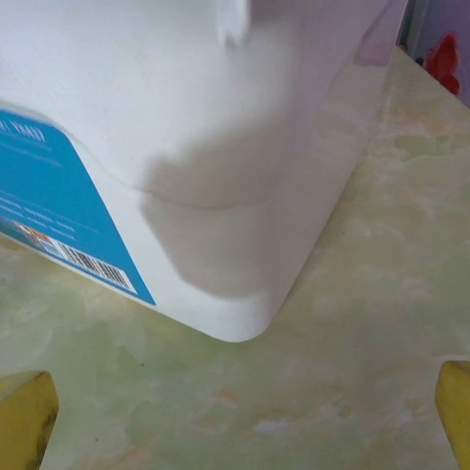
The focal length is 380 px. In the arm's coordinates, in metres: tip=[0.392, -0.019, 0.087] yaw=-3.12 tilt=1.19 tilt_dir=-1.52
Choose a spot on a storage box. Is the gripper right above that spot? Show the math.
Storage box: at (166, 147)
Going straight down, the gripper lands at: (259, 462)
Offset right in the image ≈ -0.013 m
Offset up in the image ≈ 0.032 m
Image right, in the arm's axes = (cos(yaw), sin(yaw)) = (cos(-3.12), sin(-3.12)) = (-1.000, -0.022)
Image up, in the arm's axes = (-sin(yaw), cos(yaw)) = (0.022, -1.000)
Move = offset right × image right + offset up × image up = -0.013 × (-1.000, -0.022) + 0.032 × (0.022, -1.000) = (0.014, -0.032) m
Target = tip + move = (0.392, -0.019) + (0.014, -0.032) = (0.406, -0.051) m
Length of the move = √(0.014² + (-0.032)²) = 0.035 m
Lined up (within 0.02 m)? 0.035 ≥ 0.02, so no
